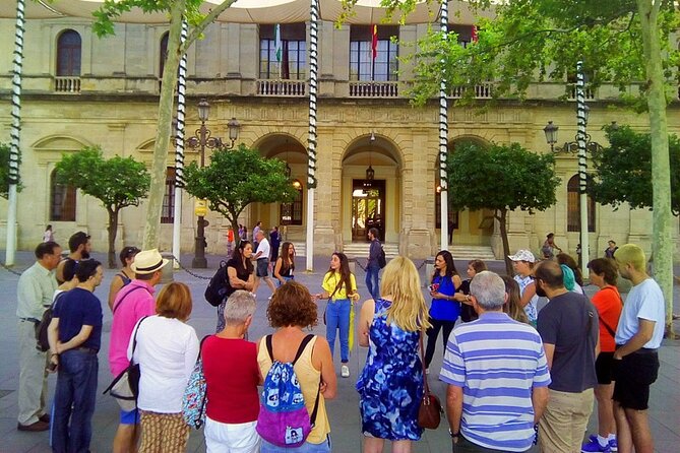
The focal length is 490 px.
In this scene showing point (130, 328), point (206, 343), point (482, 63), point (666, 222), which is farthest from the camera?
point (482, 63)

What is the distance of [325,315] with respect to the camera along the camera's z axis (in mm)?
6645

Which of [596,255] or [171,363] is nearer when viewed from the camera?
[171,363]

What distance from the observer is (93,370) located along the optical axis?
401 cm

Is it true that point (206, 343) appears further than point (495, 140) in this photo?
No

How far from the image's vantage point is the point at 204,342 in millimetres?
2969

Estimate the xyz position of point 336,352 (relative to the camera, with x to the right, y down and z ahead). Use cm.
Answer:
(-5, 196, 759)

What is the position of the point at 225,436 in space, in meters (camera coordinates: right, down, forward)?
(-0.67, 1.22, 2.84)

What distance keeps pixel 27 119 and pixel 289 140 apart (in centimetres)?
1351

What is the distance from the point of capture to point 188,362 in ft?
10.5

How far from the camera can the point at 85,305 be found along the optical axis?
153 inches

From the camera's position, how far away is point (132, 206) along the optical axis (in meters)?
25.5

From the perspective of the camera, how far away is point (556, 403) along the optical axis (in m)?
3.46

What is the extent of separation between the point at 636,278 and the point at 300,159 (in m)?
26.5

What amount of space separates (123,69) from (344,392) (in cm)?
2520

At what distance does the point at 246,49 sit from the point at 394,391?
2538cm

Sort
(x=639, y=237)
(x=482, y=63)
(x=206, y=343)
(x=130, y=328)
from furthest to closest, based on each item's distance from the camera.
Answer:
(x=639, y=237) → (x=482, y=63) → (x=130, y=328) → (x=206, y=343)

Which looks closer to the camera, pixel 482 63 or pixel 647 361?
pixel 647 361

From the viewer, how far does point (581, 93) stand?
17.5 m

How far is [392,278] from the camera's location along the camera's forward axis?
10.9 ft

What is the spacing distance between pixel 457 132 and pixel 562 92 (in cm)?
567

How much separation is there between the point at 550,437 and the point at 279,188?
16.2 m

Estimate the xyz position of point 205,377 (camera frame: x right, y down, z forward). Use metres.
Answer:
(-0.79, 0.89, 2.89)
